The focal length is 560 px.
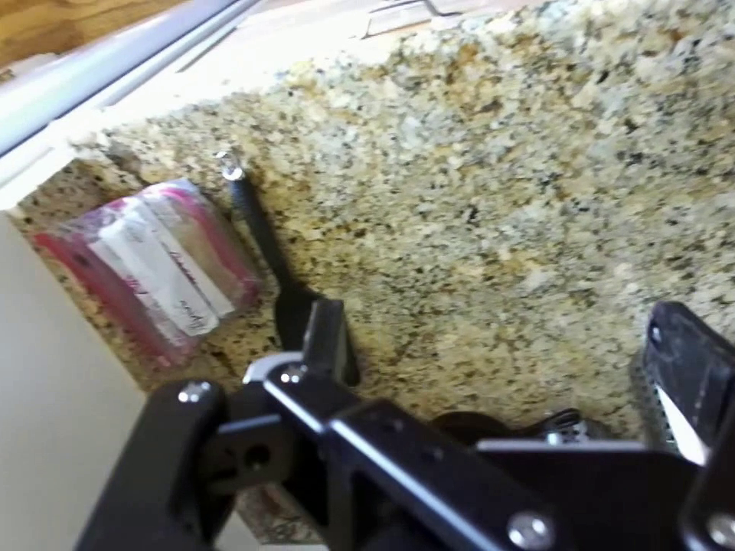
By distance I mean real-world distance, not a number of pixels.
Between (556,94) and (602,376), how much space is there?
374 millimetres

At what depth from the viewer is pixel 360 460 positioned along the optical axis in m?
0.088

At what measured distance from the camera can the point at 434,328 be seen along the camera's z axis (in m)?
0.692

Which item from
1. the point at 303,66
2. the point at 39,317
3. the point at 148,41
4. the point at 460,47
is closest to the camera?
the point at 460,47

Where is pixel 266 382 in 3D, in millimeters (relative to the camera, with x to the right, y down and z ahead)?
(-20, 22, 115)

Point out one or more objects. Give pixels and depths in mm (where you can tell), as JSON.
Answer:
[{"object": "clear-wrapped packet", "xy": [157, 268]}, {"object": "black spatula", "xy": [275, 255], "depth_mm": 645}, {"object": "granite tabletop", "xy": [505, 223], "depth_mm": 586}]

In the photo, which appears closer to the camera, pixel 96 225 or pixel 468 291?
pixel 96 225

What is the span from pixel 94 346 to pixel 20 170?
0.663ft

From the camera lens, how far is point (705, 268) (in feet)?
1.902

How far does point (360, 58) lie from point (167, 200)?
0.246m

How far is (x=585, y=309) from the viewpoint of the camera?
0.638 m

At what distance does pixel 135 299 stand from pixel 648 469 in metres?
0.607

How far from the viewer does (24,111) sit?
29.50 inches

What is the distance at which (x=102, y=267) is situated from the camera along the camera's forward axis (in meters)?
0.596

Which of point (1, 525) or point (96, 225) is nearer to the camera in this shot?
point (1, 525)

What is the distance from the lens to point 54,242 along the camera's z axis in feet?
1.882

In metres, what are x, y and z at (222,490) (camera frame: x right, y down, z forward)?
(-0.029, 0.043, 0.114)

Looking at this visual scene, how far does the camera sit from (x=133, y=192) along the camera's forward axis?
0.638 meters
